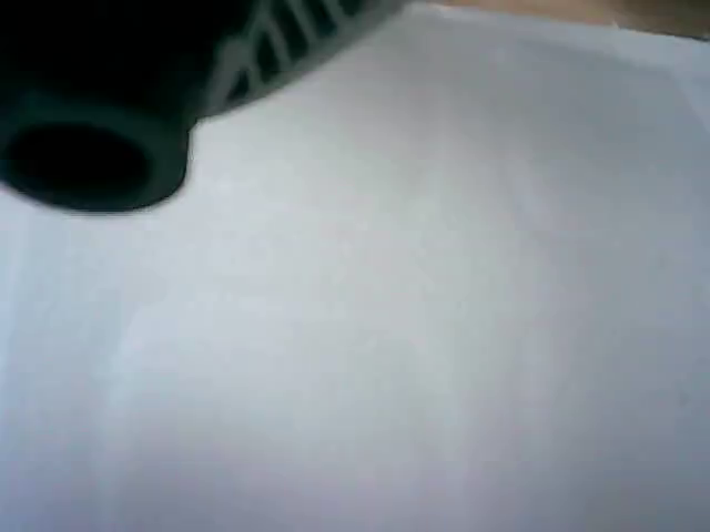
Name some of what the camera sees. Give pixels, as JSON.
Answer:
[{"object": "black sleeve", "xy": [95, 155]}]

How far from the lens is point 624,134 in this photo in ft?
0.57

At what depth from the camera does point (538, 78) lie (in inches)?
6.58

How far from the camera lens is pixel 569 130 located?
6.86 inches

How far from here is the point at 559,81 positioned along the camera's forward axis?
16.7cm

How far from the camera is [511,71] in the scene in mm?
166

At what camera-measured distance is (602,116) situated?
0.17 meters

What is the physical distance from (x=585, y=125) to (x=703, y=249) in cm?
7.0

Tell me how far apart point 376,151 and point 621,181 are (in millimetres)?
88

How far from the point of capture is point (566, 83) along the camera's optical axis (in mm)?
168

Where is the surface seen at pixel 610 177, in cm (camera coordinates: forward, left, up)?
(18.1, -9.4, 2.9)

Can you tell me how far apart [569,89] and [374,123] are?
0.215 feet

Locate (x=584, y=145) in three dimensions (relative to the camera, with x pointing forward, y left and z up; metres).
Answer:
(0.176, -0.082, 0.039)

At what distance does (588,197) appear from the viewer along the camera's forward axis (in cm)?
18.4
